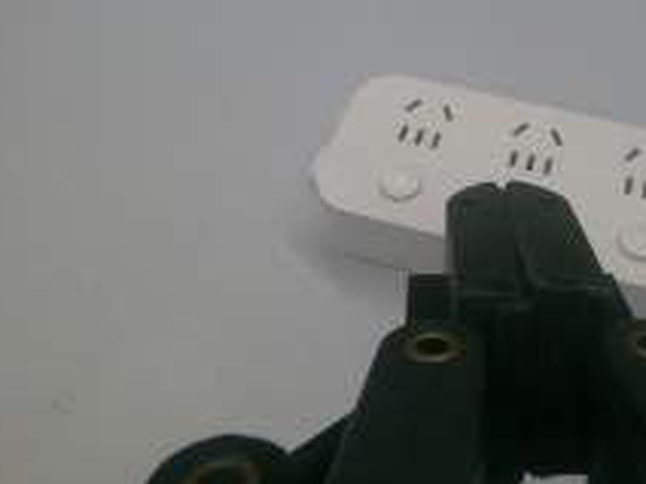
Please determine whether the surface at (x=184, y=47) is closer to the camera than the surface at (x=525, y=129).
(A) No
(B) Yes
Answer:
(A) No
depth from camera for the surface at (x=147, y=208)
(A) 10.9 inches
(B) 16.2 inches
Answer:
(A) 10.9 inches
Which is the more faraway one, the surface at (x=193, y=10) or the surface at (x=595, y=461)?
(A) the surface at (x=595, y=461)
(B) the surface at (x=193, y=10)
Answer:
(B) the surface at (x=193, y=10)
